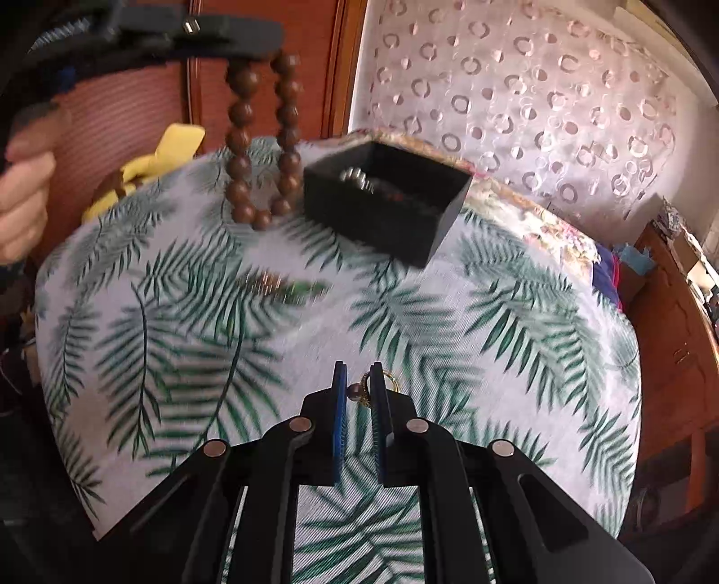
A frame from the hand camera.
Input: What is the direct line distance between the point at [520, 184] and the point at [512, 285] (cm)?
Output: approx. 190.5cm
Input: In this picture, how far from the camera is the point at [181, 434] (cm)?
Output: approx. 12.5cm
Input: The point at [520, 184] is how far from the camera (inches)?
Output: approx. 63.4in
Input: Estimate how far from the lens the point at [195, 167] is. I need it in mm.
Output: approx. 338mm
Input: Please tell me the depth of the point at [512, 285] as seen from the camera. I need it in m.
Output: approx. 0.235m
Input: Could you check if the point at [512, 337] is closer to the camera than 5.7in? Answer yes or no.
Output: no
